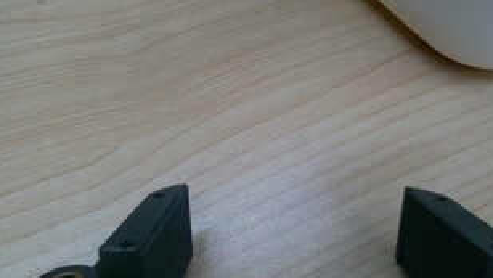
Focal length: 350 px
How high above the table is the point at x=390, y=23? 0.0 centimeters.
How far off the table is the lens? 10.2 centimeters.
